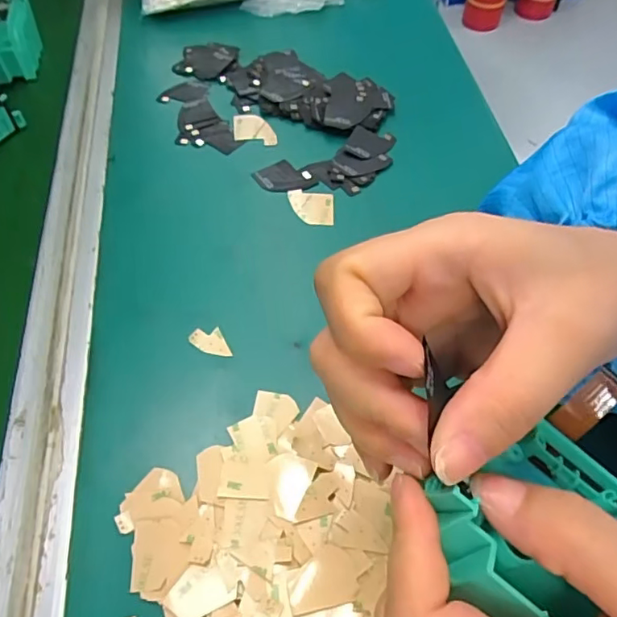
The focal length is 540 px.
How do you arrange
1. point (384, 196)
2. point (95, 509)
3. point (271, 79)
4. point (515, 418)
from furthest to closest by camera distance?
point (271, 79) > point (384, 196) > point (95, 509) > point (515, 418)

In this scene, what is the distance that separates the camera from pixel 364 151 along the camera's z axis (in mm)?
403

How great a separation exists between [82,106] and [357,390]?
0.39m

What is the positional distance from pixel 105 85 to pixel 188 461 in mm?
335

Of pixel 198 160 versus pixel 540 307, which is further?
pixel 198 160

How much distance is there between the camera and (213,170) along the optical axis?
396 mm

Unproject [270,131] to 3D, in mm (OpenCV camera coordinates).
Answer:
(-29, -136, 418)

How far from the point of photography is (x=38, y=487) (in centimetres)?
26.6

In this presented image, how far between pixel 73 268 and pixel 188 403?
124 millimetres

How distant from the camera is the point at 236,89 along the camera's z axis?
1.461ft

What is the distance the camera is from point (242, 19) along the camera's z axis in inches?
20.19

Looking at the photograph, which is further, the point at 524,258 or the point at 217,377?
the point at 217,377

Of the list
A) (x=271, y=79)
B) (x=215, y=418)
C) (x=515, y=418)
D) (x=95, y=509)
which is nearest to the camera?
(x=515, y=418)

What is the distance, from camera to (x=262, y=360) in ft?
1.00

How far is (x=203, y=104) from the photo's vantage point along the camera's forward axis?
43.5 cm

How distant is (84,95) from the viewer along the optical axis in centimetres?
44.4

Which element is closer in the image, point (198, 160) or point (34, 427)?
point (34, 427)

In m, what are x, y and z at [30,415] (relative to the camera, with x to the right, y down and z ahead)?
(-0.147, 0.056, 0.287)

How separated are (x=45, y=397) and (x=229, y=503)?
0.392 ft

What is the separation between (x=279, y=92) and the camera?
433 millimetres

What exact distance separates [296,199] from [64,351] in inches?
7.05

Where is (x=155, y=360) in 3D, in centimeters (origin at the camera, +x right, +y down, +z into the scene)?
(-8.6, 2.9, 30.7)

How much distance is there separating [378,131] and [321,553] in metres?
0.31
